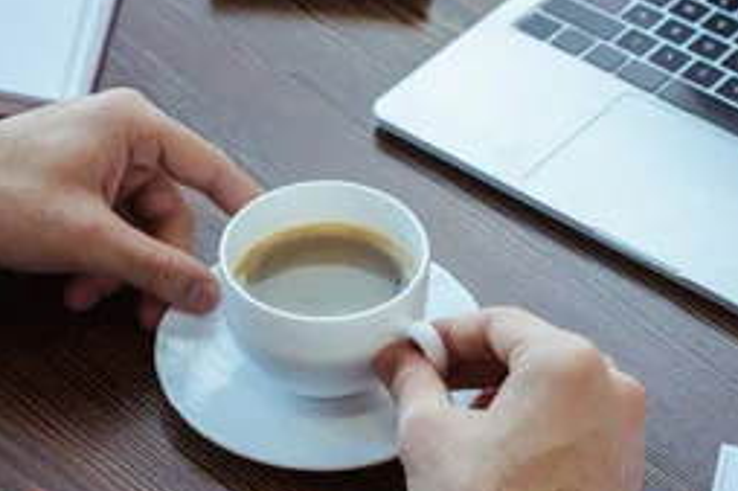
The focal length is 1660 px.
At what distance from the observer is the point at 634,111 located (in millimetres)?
1044

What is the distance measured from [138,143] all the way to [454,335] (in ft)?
0.75

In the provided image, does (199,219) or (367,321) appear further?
(199,219)

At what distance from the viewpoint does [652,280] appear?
964 millimetres

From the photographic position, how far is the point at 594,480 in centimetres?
81

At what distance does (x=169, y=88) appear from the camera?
1080mm

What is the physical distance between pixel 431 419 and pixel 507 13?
0.39m

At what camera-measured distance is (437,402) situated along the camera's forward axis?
32.7 inches

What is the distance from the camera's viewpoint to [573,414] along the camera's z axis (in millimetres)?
820

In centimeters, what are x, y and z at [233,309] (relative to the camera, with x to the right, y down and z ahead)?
(-7, 3, 85)

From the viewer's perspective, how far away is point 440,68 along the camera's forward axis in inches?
42.4

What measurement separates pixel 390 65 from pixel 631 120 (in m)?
0.16

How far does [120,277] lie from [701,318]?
0.33 metres

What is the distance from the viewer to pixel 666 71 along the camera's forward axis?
106cm

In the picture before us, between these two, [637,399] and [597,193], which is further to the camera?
[597,193]

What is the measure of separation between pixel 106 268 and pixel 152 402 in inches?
3.1

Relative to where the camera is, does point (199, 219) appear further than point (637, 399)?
Yes

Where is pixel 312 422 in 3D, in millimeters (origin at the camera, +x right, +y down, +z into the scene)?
(-30, 93, 871)

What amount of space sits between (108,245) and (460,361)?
0.20 m

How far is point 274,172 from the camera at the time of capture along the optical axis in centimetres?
102

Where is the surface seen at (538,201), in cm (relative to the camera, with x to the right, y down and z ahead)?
(10, -3, 99)
